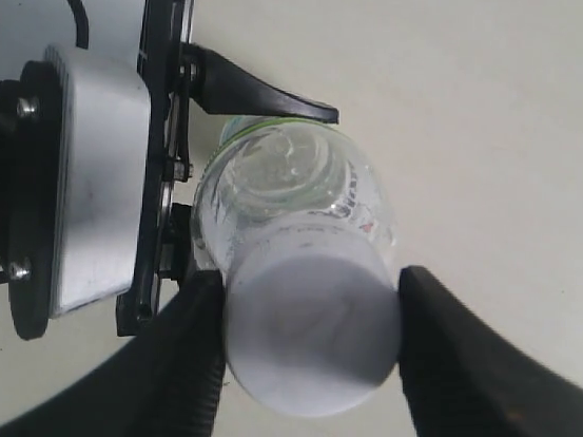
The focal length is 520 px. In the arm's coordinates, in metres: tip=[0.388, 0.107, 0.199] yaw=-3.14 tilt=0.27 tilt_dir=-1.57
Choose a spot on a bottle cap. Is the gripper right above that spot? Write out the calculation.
Bottle cap: pixel (311, 326)
Going straight down, the gripper lands at: (311, 308)
Offset right in the picture ~ -0.001 m
Offset up in the picture ~ 0.003 m
Picture right, in the arm's axes = (cos(yaw), sin(yaw)) = (cos(-3.14), sin(-3.14)) = (-1.000, -0.002)
Picture up, in the arm's axes = (-sin(yaw), cos(yaw)) = (0.002, -1.000)
Move = offset right * picture right + offset up * picture up = -0.001 * (-1.000, -0.002) + 0.003 * (0.002, -1.000) = (0.001, -0.003) m
New position = tip + move = (0.388, 0.107) + (0.001, -0.003) = (0.389, 0.104) m
Length of the move = sqrt(0.001**2 + (-0.003)**2) = 0.003 m
Lined up (within 0.02 m)? 0.003 < 0.02, so yes
